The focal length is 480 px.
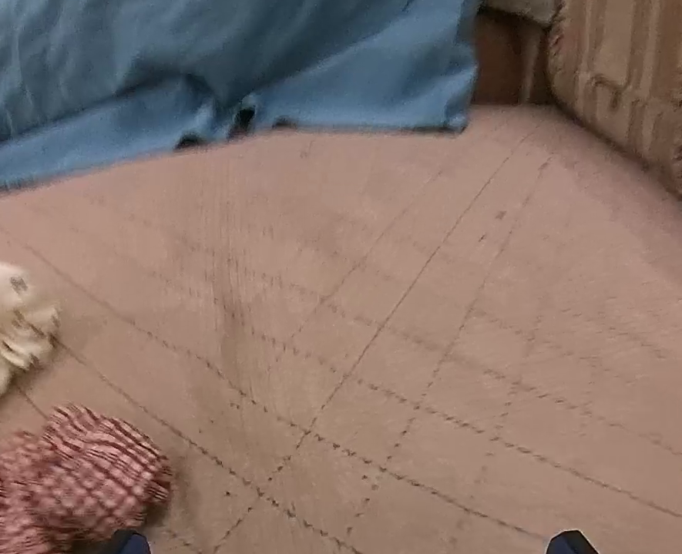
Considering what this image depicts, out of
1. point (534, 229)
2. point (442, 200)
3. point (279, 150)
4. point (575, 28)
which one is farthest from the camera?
point (575, 28)

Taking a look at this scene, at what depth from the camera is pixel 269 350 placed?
0.218 m

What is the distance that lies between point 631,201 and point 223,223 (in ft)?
1.122

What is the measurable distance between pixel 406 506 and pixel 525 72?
0.613 m

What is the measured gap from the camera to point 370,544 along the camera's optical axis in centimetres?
14.2

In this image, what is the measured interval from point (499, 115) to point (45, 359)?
51.5 cm

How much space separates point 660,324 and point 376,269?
0.568 ft

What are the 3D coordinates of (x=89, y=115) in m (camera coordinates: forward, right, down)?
(0.444, -0.266, -0.190)

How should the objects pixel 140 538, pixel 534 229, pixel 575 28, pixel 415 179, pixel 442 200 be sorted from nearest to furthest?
pixel 140 538, pixel 534 229, pixel 442 200, pixel 415 179, pixel 575 28

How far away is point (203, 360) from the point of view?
0.214m

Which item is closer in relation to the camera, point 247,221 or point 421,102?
point 247,221

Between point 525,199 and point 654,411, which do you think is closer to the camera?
point 654,411

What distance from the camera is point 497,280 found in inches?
10.28

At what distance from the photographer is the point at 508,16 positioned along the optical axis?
530mm

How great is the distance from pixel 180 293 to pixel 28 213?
225 mm

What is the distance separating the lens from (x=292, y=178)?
0.365 m

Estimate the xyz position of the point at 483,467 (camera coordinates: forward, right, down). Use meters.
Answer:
(0.166, 0.056, 0.071)

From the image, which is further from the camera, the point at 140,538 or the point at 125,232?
the point at 125,232

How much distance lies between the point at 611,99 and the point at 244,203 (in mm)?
415

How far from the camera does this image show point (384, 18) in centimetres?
47.4

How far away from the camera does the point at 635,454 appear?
0.166 meters

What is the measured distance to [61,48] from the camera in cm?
39.9

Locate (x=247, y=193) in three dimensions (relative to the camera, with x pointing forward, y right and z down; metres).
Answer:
(0.345, -0.068, -0.064)
